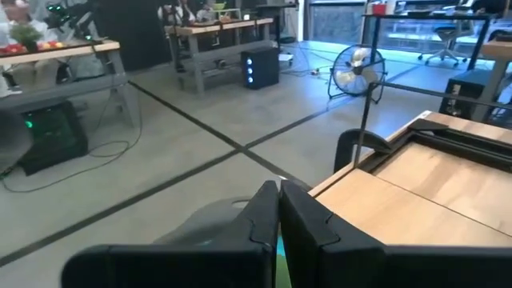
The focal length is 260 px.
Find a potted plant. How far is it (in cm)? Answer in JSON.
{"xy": [24, 33], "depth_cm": 183.9}
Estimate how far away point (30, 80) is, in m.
2.077
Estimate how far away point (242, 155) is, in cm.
208.8
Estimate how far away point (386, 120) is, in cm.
242.9
